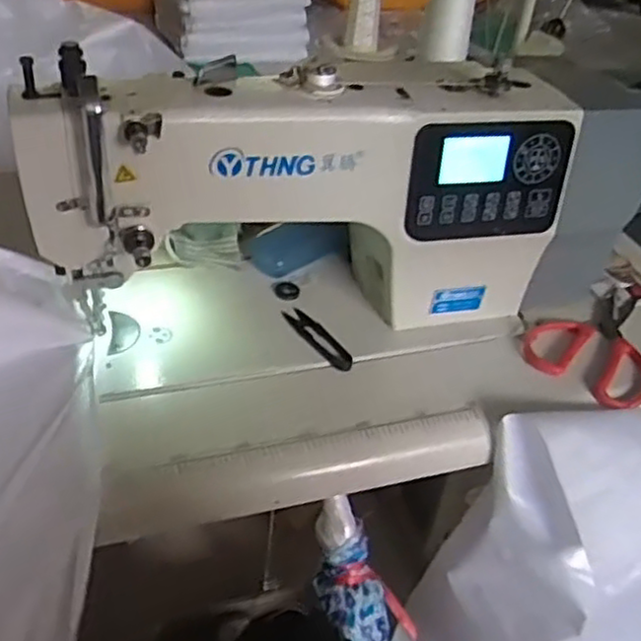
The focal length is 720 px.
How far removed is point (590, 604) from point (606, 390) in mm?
190

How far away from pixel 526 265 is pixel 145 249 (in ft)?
1.26

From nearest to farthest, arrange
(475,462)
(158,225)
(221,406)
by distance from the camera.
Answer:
(158,225) → (475,462) → (221,406)

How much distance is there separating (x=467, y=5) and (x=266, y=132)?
0.55 metres

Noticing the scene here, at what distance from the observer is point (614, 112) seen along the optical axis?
702 mm

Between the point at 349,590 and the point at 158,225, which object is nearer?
the point at 158,225

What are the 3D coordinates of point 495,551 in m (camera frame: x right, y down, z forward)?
(0.160, 0.211, 0.667)

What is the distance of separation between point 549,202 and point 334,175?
0.21m

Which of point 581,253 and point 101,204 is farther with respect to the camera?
point 581,253

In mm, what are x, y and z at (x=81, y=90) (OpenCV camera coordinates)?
(-163, -157, 487)

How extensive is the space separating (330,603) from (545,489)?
10.25 inches

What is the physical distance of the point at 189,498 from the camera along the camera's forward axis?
1.829 ft

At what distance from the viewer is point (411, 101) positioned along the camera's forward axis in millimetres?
585

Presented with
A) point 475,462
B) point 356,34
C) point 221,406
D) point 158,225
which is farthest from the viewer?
point 356,34

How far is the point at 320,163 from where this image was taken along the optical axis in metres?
0.58

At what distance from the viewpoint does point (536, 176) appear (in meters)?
0.64

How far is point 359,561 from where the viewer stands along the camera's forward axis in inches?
29.91

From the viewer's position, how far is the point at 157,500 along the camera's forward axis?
54.8 centimetres

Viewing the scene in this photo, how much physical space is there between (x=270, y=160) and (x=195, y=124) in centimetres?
6.7

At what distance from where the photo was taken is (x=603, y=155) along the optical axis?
0.73 metres

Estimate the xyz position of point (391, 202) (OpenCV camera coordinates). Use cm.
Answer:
(6.0, -10.1, 61.3)

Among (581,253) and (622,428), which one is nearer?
(622,428)

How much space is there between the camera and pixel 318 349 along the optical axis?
2.232 feet
